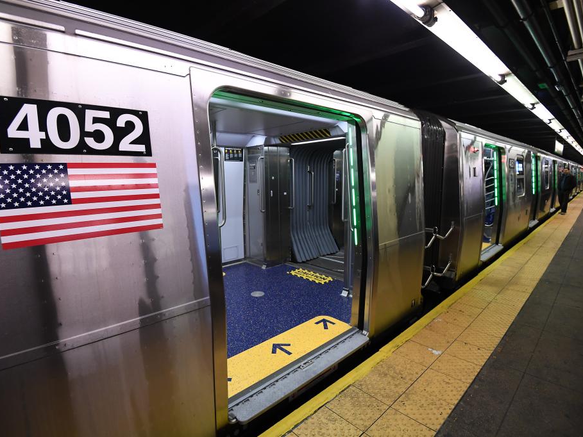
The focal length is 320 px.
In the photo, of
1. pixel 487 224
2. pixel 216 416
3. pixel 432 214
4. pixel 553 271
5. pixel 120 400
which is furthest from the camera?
pixel 487 224

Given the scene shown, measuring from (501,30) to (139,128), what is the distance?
372 centimetres

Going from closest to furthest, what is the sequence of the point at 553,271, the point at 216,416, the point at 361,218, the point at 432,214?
the point at 216,416 → the point at 361,218 → the point at 432,214 → the point at 553,271

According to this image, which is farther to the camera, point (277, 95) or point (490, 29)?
point (490, 29)

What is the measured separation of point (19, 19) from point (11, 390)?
1434 mm

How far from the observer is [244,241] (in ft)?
20.9

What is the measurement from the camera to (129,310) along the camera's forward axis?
1499mm

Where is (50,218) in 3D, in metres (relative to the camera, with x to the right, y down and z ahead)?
(-0.99, 0.00, 1.27)

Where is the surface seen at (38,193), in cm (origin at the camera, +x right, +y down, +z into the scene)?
(-101, -10, 124)

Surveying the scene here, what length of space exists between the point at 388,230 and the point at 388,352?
1.16 meters

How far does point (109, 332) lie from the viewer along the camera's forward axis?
4.72 feet

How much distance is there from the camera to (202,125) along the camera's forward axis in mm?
1704

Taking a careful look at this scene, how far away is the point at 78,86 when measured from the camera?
132 centimetres

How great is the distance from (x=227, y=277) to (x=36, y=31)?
4615mm

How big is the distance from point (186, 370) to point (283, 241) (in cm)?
453

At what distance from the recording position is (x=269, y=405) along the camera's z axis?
2.15 m

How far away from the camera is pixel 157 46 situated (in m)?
1.56

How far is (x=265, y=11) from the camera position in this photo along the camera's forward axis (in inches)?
116

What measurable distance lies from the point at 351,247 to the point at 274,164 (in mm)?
2260

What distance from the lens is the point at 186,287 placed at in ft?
5.50

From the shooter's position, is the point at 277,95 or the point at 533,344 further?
the point at 533,344

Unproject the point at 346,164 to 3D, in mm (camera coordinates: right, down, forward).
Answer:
(844, -836, 4987)

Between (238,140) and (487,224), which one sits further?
(487,224)
